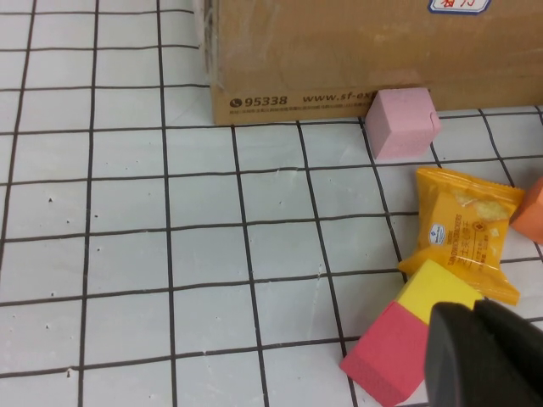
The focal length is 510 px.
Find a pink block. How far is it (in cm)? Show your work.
Pixel: (402, 120)
Opposite edges: (365, 126), (438, 120)
Apparent size = √((438 − 365)² + (126 − 120)²) = 73 px
True size ≈ 5.4 cm
Depth = focal length × true size ÷ apparent size = 510 × 5.4 ÷ 73 = 37.7 cm
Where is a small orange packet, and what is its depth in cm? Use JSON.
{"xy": [467, 211], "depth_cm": 33.3}
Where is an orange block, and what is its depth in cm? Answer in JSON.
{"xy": [527, 220], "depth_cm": 35.6}
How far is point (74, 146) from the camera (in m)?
0.36
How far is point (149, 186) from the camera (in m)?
0.35
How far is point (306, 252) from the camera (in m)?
0.34
